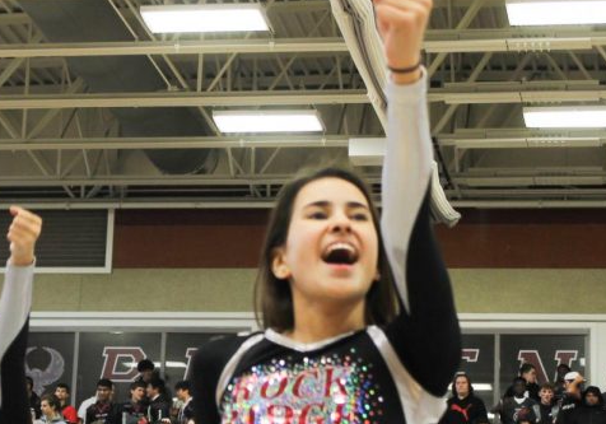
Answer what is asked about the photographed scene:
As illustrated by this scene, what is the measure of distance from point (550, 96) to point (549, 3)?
3.53 meters

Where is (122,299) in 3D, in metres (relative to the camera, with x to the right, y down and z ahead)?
(-3.30, 1.61, 26.47)

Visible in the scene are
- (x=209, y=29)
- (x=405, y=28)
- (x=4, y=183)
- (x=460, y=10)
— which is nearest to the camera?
(x=405, y=28)

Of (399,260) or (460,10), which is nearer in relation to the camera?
(399,260)

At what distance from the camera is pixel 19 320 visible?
14.8 feet

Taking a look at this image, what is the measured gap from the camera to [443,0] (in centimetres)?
2103

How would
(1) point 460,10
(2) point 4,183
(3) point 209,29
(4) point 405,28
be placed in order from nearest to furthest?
(4) point 405,28
(3) point 209,29
(1) point 460,10
(2) point 4,183

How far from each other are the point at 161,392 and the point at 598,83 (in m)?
7.93

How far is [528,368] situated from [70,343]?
342 inches

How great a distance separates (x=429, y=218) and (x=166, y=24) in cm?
1465

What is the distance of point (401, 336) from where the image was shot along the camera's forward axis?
2.96 metres

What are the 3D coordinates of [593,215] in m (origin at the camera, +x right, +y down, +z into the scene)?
(5.12, 0.07, 25.34)

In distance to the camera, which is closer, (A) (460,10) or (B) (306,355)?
(B) (306,355)

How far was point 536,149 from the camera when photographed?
82.1 ft

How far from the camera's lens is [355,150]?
19992 millimetres

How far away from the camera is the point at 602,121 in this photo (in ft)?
65.9

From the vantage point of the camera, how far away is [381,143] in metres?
20.0

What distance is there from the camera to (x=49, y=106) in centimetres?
2149

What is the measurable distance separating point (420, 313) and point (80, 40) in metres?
16.9

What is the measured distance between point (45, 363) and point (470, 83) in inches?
393

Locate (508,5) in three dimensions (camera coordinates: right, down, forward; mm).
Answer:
(2309, -2314, 16254)

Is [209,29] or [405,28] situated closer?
[405,28]

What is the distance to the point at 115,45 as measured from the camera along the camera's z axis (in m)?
18.9
